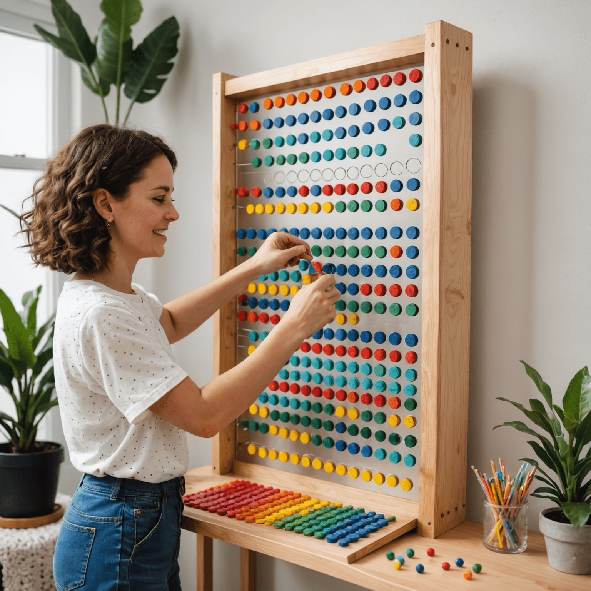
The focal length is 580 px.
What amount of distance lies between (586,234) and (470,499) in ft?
2.31

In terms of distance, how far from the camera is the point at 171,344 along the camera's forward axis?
2.23 metres

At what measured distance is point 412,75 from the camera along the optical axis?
140 cm

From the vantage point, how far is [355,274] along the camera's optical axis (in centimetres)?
152

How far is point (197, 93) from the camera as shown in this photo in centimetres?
210

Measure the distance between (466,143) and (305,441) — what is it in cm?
88

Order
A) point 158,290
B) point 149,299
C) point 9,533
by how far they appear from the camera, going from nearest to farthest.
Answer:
point 149,299 → point 9,533 → point 158,290

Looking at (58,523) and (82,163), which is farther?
(58,523)

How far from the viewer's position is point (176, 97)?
2.17 m

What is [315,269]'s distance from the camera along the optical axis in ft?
5.32

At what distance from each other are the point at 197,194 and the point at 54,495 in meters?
1.15

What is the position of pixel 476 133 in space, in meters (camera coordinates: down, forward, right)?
(-0.40, 1.44, 0.45)

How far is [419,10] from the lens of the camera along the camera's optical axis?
1526mm

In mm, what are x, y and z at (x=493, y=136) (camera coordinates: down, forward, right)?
(-388, 1417, 483)

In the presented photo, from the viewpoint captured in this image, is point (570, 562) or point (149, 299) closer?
point (570, 562)

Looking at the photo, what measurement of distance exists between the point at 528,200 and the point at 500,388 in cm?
46

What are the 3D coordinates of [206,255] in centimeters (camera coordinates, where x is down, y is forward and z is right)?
(-14, 210, -32)

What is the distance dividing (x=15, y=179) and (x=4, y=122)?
0.23 meters

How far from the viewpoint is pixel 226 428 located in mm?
1751

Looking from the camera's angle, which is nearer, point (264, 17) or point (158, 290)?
point (264, 17)

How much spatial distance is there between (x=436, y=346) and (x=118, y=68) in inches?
59.6

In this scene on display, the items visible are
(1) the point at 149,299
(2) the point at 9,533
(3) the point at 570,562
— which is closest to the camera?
(3) the point at 570,562

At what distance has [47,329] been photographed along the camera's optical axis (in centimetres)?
206
